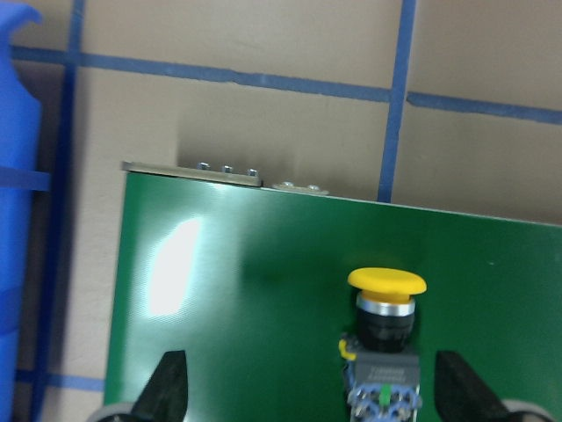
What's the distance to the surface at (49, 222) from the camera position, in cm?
The surface at (49, 222) is at a depth of 30.4 centimeters.
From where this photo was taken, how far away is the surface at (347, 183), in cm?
In this image, the depth of the surface at (347, 183) is roughly 29.9 centimeters.
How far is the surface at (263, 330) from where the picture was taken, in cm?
The z-distance from the camera to the surface at (263, 330) is 23.6 centimeters.
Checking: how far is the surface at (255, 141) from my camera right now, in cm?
The range from the camera to the surface at (255, 141) is 30.0 centimeters.
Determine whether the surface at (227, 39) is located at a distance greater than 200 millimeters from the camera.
yes
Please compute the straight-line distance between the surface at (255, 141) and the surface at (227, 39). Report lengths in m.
The distance from the surface at (255, 141) to the surface at (227, 39) is 0.078 meters.
